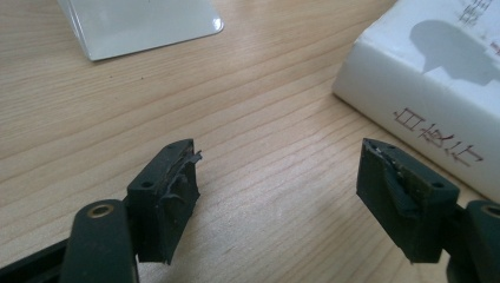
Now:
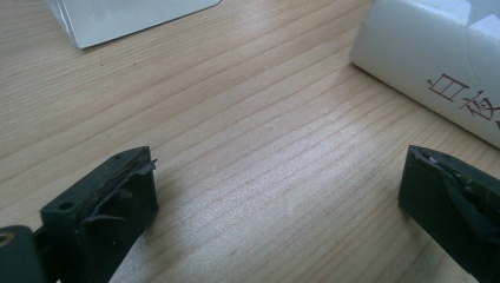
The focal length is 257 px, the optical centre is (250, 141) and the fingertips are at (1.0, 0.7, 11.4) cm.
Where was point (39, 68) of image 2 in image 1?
[50, 75]
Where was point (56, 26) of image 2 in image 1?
[67, 38]
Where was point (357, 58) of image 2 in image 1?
[339, 90]
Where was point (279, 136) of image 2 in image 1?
[271, 151]
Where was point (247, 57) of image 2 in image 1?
[244, 81]
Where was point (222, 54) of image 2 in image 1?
[222, 77]
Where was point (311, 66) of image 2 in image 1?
[300, 93]
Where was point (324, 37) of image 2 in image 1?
[311, 69]
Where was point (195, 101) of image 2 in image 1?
[197, 116]
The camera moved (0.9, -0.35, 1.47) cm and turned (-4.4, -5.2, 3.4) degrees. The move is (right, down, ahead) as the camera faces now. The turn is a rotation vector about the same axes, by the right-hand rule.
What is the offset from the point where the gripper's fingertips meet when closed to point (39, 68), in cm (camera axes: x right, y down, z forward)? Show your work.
In image 1: (50, 75)
Lens distortion: small
Without the rotation = (50, 75) rotated by (4.4, 5.2, -3.4) degrees = (78, 69)
Shift in x = 78 - 39 = 39 px
Pixels from centre = 78 - 250 = -172 px
Depth = (focal length · move right - pixels from centre · move ahead) / shift = (257 · 0.9 - (-172) · 1.47) / 39 = (231.3 - (-252.84)) / 39 = 484.14 / 39 = 12.4 cm
Right of the camera = (x - centre x) · depth / focal length = (39 - 250) · 12.4 / 257 = -10.2 cm
Down from the camera = (y - centre y) · depth / focal length = (68 - 141) · 12.4 / 257 = -3.5 cm
From the fingertips = (right, down, depth) - fingertips = (-10.2, -3.5, 12.4) - (1.0, 0.7, 11.4) = (-11.2, -4.2, 1.0) cm
Would closing now pinch that exact spot? no
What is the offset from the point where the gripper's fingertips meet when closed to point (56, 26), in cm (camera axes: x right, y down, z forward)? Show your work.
In image 1: (67, 38)
Lens distortion: small
Without the rotation = (67, 38) rotated by (4.4, 5.2, -3.4) degrees = (89, 32)
Shift in x = 89 - 56 = 33 px
Pixels from centre = 89 - 250 = -161 px
Depth = (focal length · move right - pixels from centre · move ahead) / shift = (257 · 0.9 - (-161) · 1.47) / 33 = (231.3 - (-236.67)) / 33 = 467.97 / 33 = 14.2 cm
Right of the camera ≈ -10.9 cm
Down from the camera ≈ -6.4 cm
From the fingertips = (right, down, depth) - fingertips = (-10.9, -6.4, 14.2) - (1.0, 0.7, 11.4) = (-11.9, -7.1, 2.8) cm
Would closing now pinch that exact spot? no
